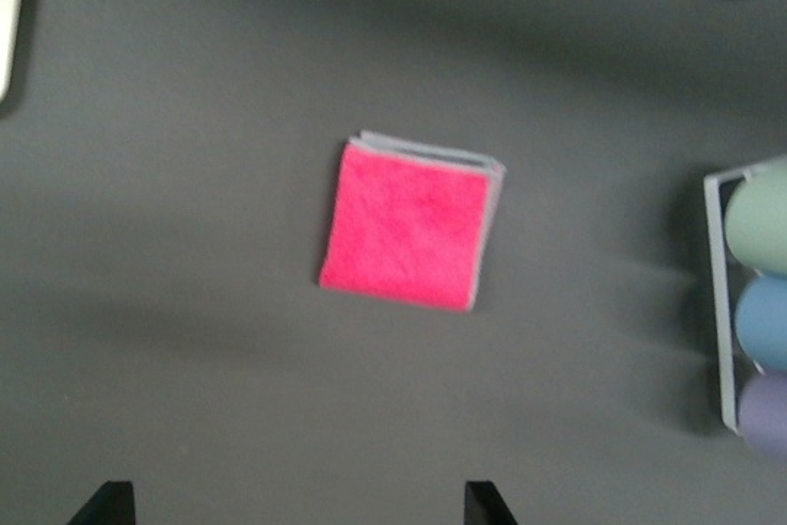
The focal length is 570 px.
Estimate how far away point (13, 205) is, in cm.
44.3
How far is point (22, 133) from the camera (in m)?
0.428
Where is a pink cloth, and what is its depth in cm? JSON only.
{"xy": [409, 229], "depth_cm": 42.9}
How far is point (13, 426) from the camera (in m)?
0.496
